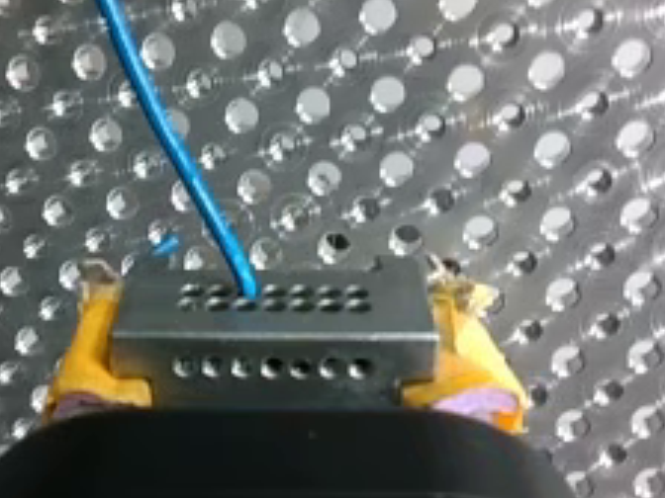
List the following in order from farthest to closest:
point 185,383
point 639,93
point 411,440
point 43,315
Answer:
1. point 43,315
2. point 639,93
3. point 185,383
4. point 411,440

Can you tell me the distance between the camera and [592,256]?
0.259m

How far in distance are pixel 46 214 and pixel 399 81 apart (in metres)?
0.112

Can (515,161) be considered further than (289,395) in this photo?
Yes

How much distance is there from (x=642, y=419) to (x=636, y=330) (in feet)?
0.094

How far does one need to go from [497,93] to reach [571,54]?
0.067 ft

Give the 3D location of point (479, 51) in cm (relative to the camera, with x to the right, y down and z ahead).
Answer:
(3.8, -5.2, 24.0)

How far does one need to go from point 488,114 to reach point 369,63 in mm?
35

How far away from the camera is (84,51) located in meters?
0.251

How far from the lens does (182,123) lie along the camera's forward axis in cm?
25.2

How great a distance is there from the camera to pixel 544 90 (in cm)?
24.2

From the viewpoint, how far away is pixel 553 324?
0.873 feet

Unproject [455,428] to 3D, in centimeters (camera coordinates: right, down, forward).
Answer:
(1.2, 1.8, 9.0)

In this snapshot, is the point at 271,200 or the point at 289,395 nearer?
the point at 289,395

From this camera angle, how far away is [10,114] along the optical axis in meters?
0.257

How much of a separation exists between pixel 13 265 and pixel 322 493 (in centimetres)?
21.6

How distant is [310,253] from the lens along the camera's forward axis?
26.3cm

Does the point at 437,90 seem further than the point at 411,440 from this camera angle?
Yes

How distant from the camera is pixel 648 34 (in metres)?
0.235

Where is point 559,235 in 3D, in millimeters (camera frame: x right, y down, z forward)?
(64, -4, 256)

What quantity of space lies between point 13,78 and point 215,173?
0.064 meters

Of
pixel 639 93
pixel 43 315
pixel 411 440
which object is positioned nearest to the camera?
pixel 411 440

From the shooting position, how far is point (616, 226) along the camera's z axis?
0.254m
